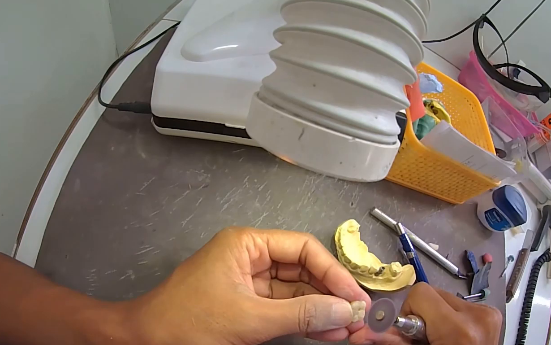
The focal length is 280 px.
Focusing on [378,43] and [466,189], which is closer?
[378,43]

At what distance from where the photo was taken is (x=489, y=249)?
0.250m

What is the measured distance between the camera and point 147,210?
0.189 m

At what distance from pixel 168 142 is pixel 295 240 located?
138 millimetres

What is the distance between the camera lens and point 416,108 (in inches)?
7.88

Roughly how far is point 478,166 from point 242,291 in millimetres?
218

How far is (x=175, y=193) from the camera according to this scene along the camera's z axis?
0.200 m

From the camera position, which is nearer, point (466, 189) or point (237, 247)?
point (237, 247)

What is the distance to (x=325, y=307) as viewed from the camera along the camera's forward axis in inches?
4.98

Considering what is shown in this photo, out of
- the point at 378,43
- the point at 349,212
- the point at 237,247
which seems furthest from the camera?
the point at 349,212

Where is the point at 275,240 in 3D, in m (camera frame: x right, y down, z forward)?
(0.000, 0.037, 0.149)

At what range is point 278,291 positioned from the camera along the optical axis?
0.161 meters

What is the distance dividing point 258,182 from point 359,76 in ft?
0.495

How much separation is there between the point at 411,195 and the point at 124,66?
1.056ft

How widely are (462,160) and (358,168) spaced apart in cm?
9.7

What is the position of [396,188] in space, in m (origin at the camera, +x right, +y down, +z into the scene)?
(0.116, 0.013, 0.249)

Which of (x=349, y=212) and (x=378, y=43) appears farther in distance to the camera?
(x=349, y=212)

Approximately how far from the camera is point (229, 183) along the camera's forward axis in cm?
21.4

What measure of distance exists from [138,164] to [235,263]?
0.125 meters

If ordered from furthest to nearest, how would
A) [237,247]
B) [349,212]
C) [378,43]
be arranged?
[349,212] → [237,247] → [378,43]

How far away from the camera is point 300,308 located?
0.122m

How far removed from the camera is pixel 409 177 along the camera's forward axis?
0.774ft

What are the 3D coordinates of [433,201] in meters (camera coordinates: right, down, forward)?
(0.165, 0.026, 0.254)
